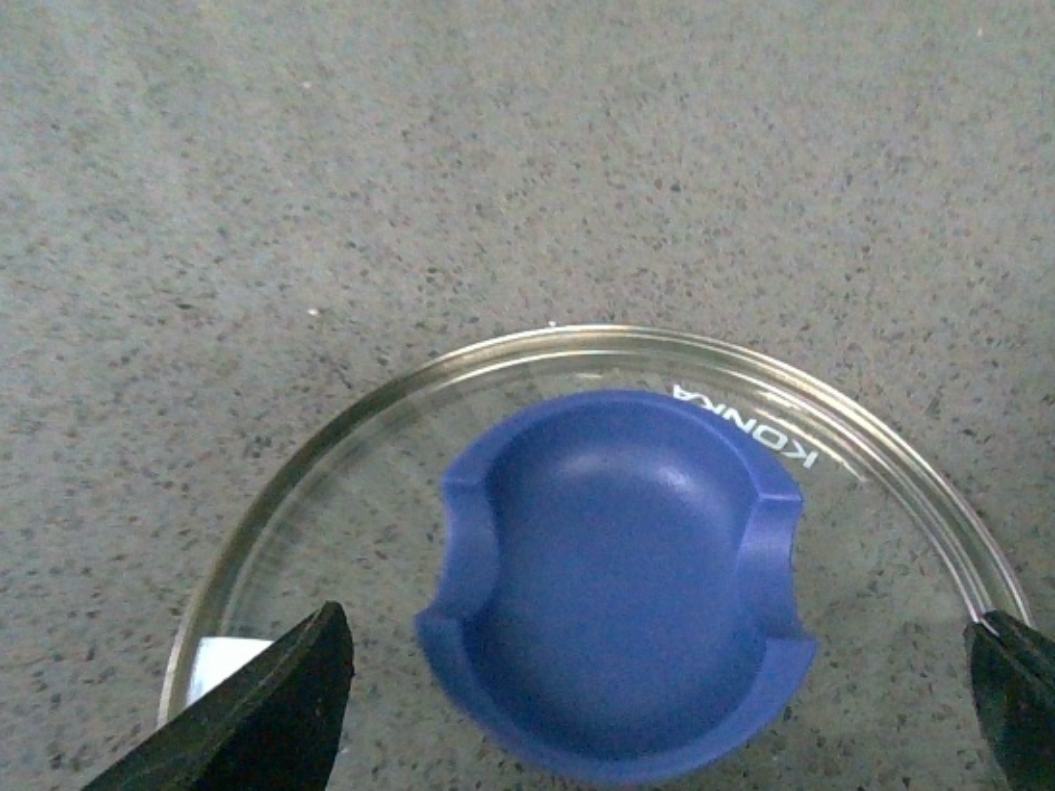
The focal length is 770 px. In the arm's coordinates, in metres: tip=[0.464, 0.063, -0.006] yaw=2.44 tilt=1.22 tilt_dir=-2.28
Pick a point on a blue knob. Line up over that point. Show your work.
Blue knob: pixel (615, 587)
Going straight down, the gripper lands at: (644, 654)
Offset right in the image ≈ -0.003 m
Offset up in the image ≈ 0.010 m
Image right, in the arm's axes = (cos(yaw), sin(yaw)) = (cos(2.44), sin(2.44)) = (-0.764, 0.645)
Image up, in the arm's axes = (-sin(yaw), cos(yaw)) = (-0.645, -0.764)
Move = offset right × image right + offset up × image up = -0.003 × (-0.764, 0.645) + 0.010 × (-0.645, -0.764) = (-0.004, -0.010) m
Goal = tip + move = (0.464, 0.063) + (-0.004, -0.010) = (0.460, 0.053) m
Length of the move = √((-0.004)² + (-0.010)²) = 0.011 m
Already lined up (within 0.02 m)? 0.011 < 0.02, so yes
